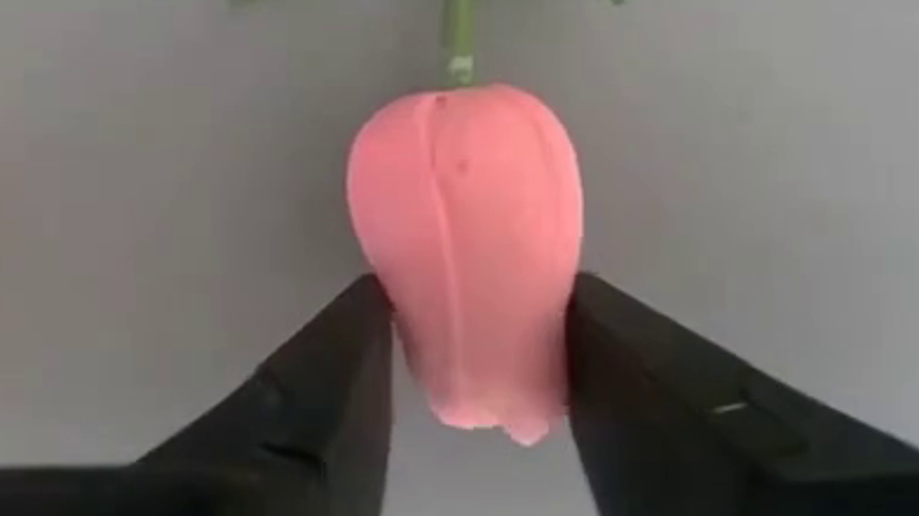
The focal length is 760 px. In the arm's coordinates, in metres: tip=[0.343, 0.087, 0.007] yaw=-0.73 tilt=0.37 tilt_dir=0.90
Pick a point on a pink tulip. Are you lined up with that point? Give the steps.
Pink tulip: at (463, 174)
Going straight down, the gripper lands at: (476, 302)
Gap right in the image ≈ -0.003 m
Gap up in the image ≈ 0.018 m
Image right, in the arm's axes = (cos(yaw), sin(yaw)) = (cos(-0.73), sin(-0.73)) = (0.745, -0.667)
Image up, in the arm's axes = (-sin(yaw), cos(yaw)) = (0.667, 0.745)
Move = gap right * image right + gap up * image up = -0.003 * (0.745, -0.667) + 0.018 * (0.667, 0.745) = (0.010, 0.015) m
New position = tip + move = (0.343, 0.087) + (0.010, 0.015) = (0.353, 0.102) m
Distance to move = sqrt(0.010^2 + 0.015^2) = 0.018 m
Lined up (within 0.02 m)? 0.018 < 0.02, so yes
